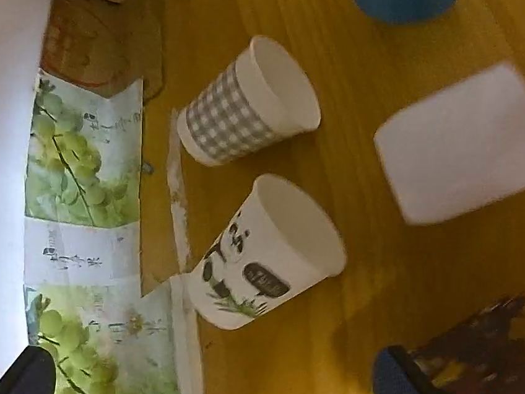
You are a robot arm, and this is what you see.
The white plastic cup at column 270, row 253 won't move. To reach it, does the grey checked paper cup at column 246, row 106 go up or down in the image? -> down
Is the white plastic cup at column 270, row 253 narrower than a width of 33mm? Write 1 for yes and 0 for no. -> 0
